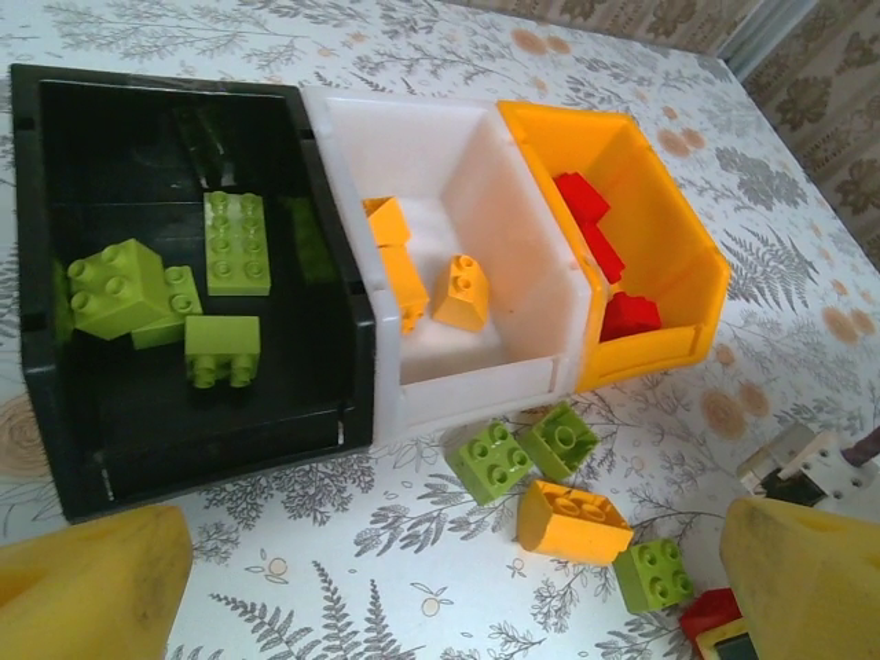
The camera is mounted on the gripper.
The white bin at pixel (437, 154), left or right of the fingertips, and how much, in cm? Use signs: + is right.
=> -0.7
Would you say the green brick at pixel (490, 464) is less than 10 centimetres from the gripper's fingertips?
=> No
is the gripper right of the red lego at pixel (630, 315)
=> No
How far ahead along the tool axis is the orange-yellow bin at pixel (677, 267) from the TCP, in cm?
=> 27.6
How far forward is the white bin at pixel (437, 154), measured from the fingertips along where the gripper points, in cm?
=> 28.6
